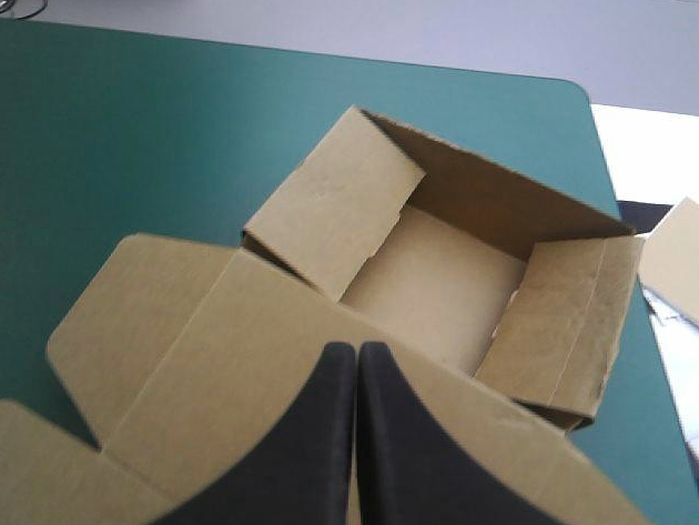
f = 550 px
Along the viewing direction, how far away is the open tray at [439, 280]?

21.2 inches

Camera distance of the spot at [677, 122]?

30.5 inches

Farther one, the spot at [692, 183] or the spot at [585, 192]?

the spot at [692, 183]

